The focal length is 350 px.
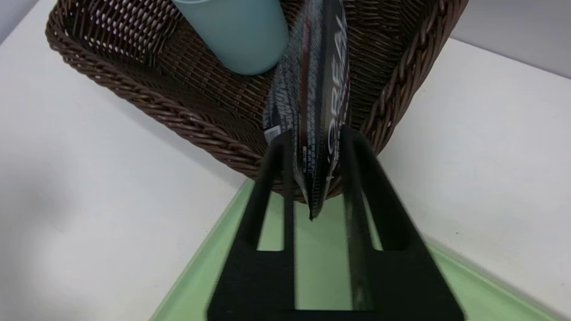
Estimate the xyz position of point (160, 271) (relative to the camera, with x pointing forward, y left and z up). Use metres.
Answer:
(0.297, 0.105, -0.093)

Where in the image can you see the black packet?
(313,93)

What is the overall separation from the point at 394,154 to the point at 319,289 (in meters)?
0.12

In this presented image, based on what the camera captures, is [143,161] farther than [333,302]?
Yes

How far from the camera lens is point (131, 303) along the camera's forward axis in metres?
0.29

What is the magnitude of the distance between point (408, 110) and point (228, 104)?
0.518ft

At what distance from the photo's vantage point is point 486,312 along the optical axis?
228 mm

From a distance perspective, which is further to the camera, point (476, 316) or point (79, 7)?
point (79, 7)

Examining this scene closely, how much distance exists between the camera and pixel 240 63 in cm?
29.9

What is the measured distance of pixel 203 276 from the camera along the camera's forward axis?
28.4 centimetres

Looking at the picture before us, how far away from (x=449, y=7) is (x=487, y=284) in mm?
177

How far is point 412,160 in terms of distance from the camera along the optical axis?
27.9 centimetres

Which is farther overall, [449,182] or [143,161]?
[143,161]

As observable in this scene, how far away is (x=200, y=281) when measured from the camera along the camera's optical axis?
284 millimetres

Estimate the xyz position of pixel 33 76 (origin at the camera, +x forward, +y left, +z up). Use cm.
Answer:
(42.1, 30.6, 10.2)

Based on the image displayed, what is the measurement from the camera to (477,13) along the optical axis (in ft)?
0.89

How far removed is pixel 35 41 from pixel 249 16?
1.154ft

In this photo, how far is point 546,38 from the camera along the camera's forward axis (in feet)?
0.82
